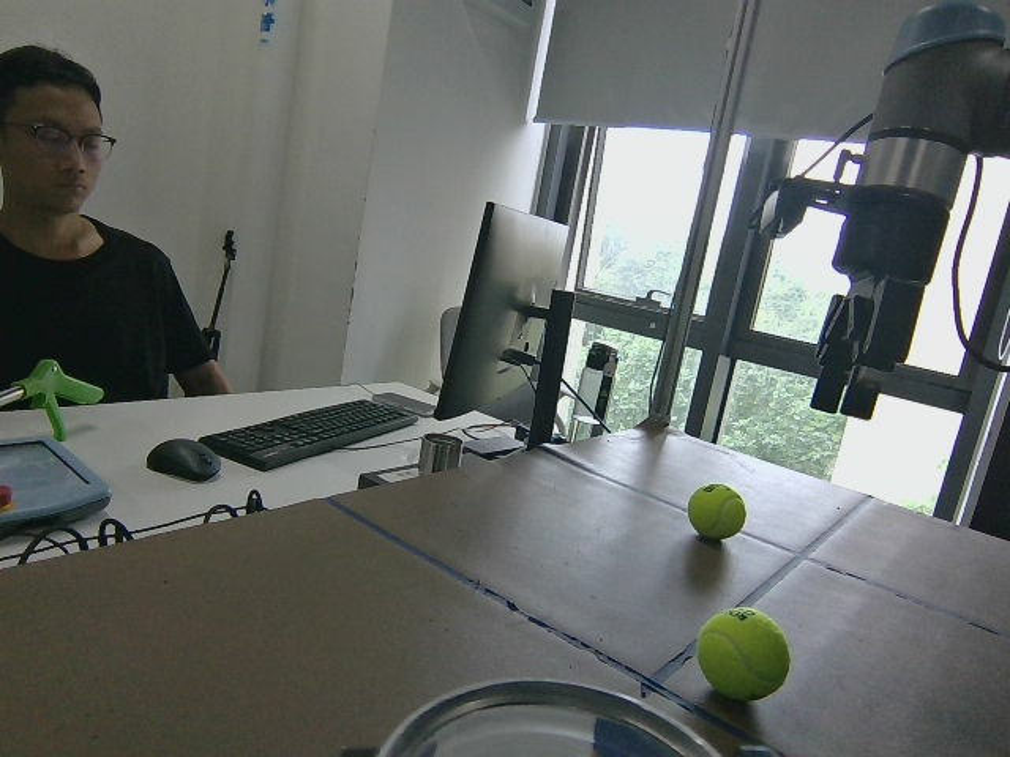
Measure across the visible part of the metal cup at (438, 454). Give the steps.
Real size ≈ 5.4 cm
Opposite edges: (420, 452), (459, 457)
Size in pixels = √((459 - 420)² + (457 - 452)²) = 39 px
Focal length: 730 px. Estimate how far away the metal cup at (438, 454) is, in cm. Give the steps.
Distance from the camera = focal length · real size / size in pixels = 730 · 5.4 / 39 = 101.1 cm
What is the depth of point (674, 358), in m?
1.371
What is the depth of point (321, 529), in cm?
72.1
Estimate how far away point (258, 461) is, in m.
1.116
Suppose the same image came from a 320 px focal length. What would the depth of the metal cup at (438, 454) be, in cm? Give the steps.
Distance from the camera = focal length · real size / size in pixels = 320 · 5.4 / 39 = 44.3 cm
